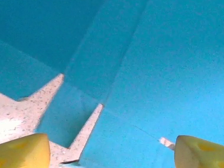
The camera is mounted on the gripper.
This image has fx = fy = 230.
TCP lateral offset to the paper box at pixel (168, 74) (centimetres): right by 3.6
forward gap from the jaw tips along the gripper's axis to the paper box at pixel (168, 74) (centimetres): 6.1
